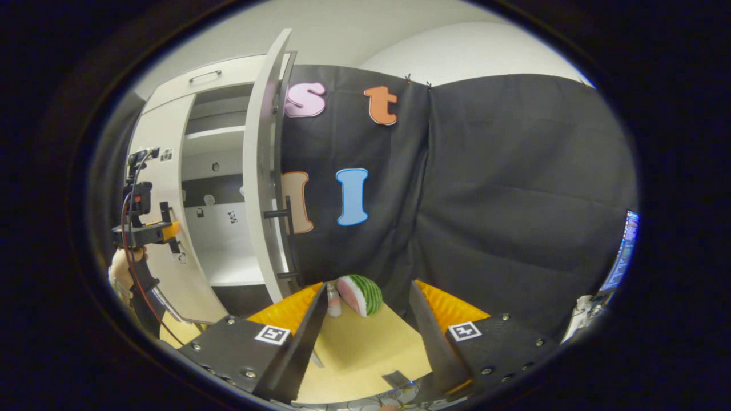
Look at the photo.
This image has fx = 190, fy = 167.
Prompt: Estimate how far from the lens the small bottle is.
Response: Roughly 653 millimeters from the viewpoint.

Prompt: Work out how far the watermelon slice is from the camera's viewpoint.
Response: Close to 709 millimeters.

